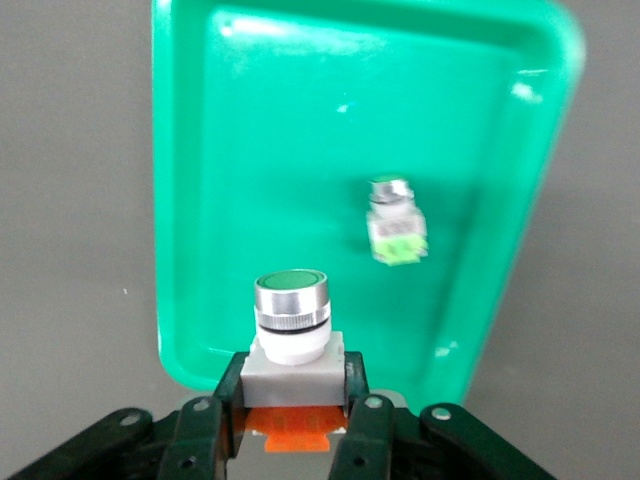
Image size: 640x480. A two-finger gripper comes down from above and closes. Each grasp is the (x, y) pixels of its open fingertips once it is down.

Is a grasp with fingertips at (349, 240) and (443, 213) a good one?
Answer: Yes

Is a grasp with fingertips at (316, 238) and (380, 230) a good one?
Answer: No

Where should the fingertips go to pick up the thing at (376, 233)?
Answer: [[354, 218], [432, 209]]

